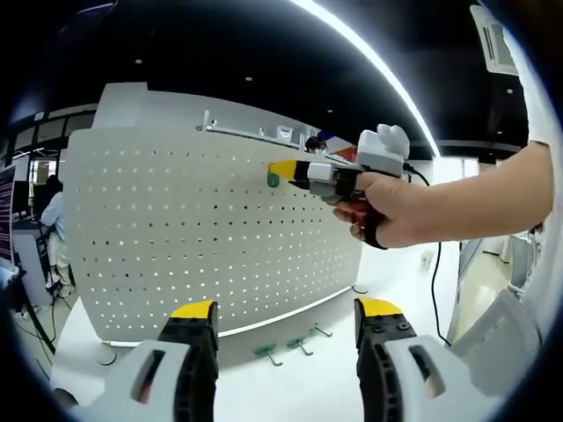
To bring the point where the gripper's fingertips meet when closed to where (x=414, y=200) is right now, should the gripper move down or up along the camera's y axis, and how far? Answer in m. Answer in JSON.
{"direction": "up", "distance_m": 0.065}

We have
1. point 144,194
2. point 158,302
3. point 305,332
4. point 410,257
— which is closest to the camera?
point 144,194

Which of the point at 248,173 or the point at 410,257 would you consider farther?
the point at 410,257

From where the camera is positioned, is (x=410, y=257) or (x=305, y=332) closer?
(x=305, y=332)

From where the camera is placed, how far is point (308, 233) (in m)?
0.399

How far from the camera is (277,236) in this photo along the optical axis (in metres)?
0.351

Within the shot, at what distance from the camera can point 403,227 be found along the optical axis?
173mm

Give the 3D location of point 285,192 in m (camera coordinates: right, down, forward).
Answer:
(0.001, -0.042, 0.348)

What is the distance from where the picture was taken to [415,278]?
58.4cm

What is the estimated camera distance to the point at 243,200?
0.301 meters

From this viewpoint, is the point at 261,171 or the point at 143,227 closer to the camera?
the point at 143,227

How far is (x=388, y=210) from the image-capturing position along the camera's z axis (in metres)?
0.184

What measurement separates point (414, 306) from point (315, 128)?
3677mm

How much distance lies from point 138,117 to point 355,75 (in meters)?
3.134

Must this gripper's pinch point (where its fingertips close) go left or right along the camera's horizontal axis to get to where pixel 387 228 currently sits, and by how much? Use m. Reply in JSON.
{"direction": "right", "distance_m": 0.124}

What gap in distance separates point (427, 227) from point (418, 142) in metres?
5.209

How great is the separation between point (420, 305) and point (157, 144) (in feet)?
2.354

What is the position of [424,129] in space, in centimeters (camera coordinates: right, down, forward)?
(272.2, -166.9, 256.8)

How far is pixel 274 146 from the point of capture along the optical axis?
0.320 m

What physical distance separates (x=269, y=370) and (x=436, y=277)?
75.3 cm

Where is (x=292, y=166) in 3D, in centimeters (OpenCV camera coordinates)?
(1.0, -6.5, 24.3)

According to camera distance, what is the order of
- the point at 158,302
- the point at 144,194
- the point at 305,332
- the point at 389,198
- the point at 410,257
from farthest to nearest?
the point at 410,257 → the point at 305,332 → the point at 158,302 → the point at 144,194 → the point at 389,198

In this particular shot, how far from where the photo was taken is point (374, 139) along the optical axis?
8.37 inches

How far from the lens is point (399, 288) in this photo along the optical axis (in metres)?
0.517

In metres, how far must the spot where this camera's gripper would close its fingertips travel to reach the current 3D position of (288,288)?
0.285

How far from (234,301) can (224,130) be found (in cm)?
223.5

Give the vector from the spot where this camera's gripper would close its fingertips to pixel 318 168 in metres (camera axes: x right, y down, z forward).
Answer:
(0.046, -0.110, 0.103)
